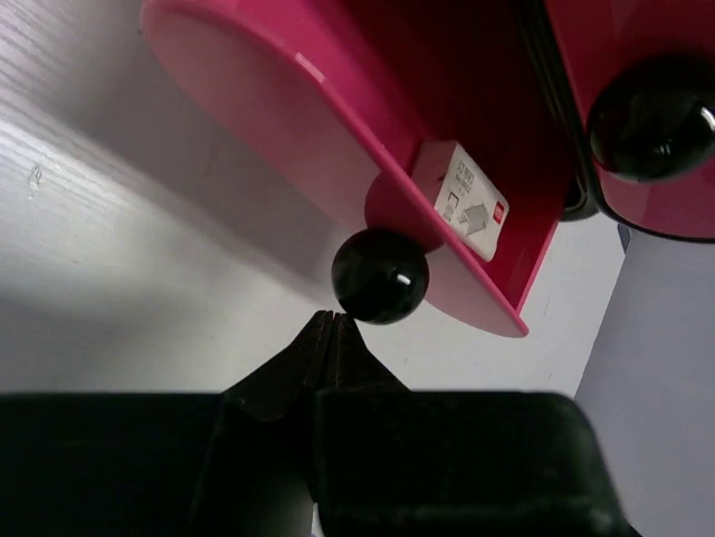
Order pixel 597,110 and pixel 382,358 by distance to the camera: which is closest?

pixel 597,110

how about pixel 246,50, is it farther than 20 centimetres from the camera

no

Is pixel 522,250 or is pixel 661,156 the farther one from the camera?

pixel 522,250

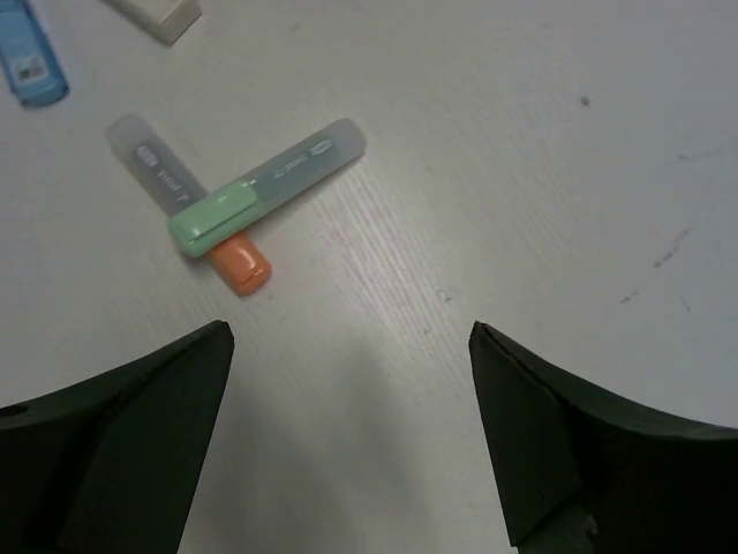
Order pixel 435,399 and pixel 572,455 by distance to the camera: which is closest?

pixel 572,455

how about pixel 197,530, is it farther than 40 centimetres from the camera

no

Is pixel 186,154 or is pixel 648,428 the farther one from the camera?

pixel 186,154

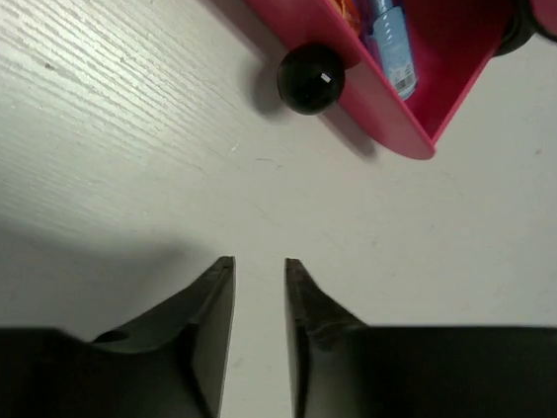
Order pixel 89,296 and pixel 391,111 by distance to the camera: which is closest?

pixel 89,296

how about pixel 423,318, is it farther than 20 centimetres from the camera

yes

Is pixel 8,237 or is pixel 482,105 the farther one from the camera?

pixel 482,105

